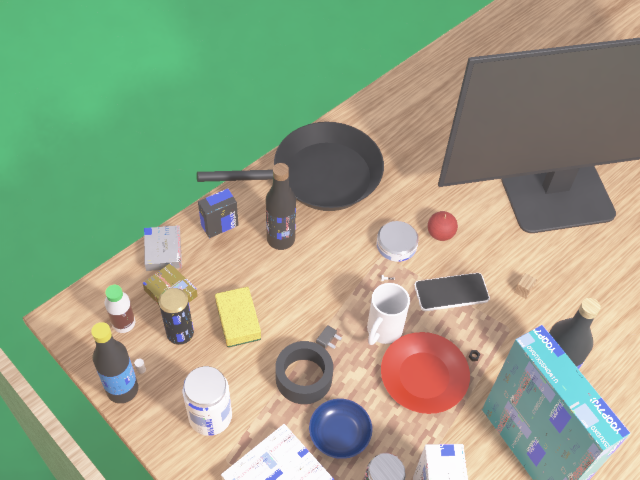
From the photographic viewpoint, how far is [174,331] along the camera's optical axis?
1.619 metres

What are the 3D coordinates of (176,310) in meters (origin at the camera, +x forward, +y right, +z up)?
(1.561, -0.259, -0.127)

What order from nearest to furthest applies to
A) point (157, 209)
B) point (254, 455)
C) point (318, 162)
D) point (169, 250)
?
point (254, 455) < point (169, 250) < point (318, 162) < point (157, 209)

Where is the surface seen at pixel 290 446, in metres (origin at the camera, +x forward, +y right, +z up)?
(1.528, -0.052, -0.365)

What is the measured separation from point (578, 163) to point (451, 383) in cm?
54.6

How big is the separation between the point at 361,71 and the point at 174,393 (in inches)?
70.58

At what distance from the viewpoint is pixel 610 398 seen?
5.376 feet

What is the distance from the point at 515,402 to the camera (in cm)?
147.6

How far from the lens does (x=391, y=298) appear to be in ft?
5.490

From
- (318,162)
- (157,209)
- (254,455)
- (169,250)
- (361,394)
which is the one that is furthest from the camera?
(157,209)

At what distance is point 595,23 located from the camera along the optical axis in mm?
2223

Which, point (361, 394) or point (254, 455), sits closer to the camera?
point (254, 455)

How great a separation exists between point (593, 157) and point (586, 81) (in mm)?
253

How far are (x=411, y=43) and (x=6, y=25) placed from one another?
1492 mm

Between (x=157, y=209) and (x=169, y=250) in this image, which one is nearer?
(x=169, y=250)

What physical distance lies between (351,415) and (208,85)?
5.740ft

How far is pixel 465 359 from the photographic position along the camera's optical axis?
5.422ft

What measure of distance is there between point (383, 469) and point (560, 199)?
2.587 ft

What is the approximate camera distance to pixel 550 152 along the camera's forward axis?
1.751m

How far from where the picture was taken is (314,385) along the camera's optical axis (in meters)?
1.580

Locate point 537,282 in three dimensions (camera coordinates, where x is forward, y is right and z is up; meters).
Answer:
(1.778, 0.447, -0.087)

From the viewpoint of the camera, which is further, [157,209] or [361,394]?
[157,209]

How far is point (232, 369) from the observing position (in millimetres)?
1644
